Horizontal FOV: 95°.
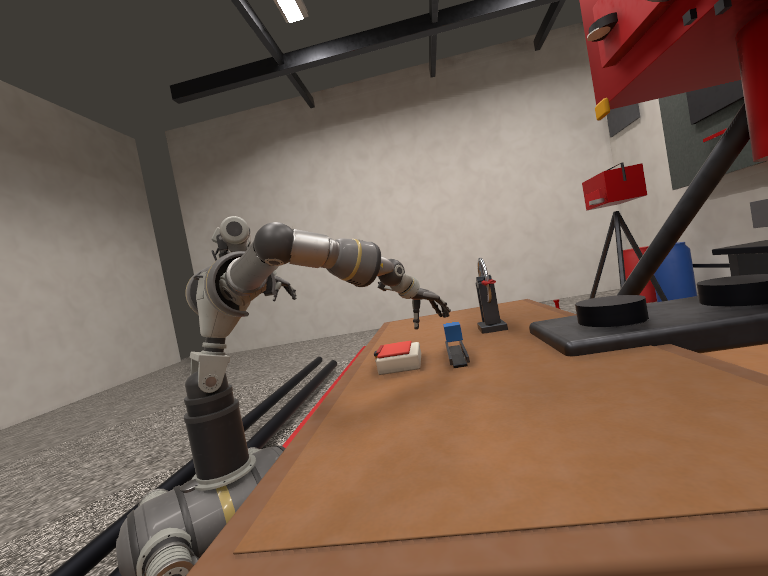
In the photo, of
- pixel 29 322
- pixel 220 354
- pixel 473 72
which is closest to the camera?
pixel 220 354

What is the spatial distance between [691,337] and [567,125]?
744.8 centimetres

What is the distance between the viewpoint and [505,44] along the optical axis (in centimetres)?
697.0

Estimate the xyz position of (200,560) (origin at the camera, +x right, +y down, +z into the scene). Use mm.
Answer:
(-221, 328, 425)

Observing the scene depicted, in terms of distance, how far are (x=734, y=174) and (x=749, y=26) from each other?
15.548 feet

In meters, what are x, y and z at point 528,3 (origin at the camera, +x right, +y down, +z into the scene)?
(2.150, -4.234, 5.261)

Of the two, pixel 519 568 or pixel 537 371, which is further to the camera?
pixel 537 371

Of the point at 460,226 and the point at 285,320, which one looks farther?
the point at 285,320

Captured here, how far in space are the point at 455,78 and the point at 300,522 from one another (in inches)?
322.95

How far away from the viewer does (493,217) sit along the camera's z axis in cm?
718.9

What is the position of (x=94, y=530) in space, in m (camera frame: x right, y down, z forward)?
(-1.632, 1.367, 1.993)

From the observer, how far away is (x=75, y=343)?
592.8 cm

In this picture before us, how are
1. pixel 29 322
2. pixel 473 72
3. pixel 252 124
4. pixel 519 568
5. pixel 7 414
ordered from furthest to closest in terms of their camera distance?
pixel 252 124 > pixel 473 72 > pixel 29 322 > pixel 7 414 > pixel 519 568

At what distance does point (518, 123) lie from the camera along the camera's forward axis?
23.049 ft

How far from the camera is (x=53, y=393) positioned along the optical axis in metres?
5.46

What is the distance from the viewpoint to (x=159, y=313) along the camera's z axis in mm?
7844

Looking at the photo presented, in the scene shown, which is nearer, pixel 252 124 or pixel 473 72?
pixel 473 72

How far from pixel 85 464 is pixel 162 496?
2812 mm

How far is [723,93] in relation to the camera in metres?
3.85

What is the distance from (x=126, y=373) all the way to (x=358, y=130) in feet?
21.81

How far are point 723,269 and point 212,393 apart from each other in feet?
20.60

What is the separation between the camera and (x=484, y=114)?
23.275 ft

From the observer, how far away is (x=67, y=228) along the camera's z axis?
614.2 cm
